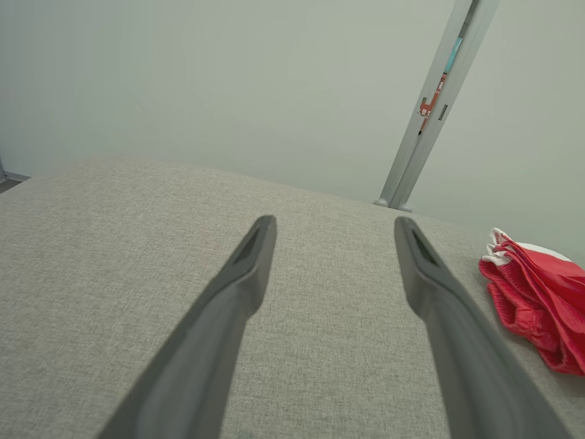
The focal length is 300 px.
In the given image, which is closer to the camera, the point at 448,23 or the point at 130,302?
the point at 130,302

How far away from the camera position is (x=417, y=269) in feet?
0.26

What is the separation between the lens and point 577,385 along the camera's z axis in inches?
8.64

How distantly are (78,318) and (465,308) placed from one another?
0.782 feet

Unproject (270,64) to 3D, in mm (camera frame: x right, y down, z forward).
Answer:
(-45, -321, 610)

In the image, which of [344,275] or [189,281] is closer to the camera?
[189,281]

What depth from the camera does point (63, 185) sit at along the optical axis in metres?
0.34

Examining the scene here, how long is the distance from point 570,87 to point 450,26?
31.1 cm

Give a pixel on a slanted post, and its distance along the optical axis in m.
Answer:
(429, 103), 0.615 m

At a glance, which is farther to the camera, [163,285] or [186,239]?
[186,239]

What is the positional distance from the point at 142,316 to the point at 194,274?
50 millimetres

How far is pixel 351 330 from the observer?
0.23 m

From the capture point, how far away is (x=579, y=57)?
0.53 meters

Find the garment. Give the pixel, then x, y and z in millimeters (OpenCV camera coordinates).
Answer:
(575, 316), at (240, 84, 223)

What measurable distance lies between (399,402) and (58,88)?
2.853 feet

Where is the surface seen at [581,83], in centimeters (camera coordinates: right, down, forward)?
(62.6, -29.7, 55.0)

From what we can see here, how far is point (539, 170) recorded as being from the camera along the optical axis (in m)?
0.66

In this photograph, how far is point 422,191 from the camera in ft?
2.38

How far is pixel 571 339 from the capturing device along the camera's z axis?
21.1 centimetres
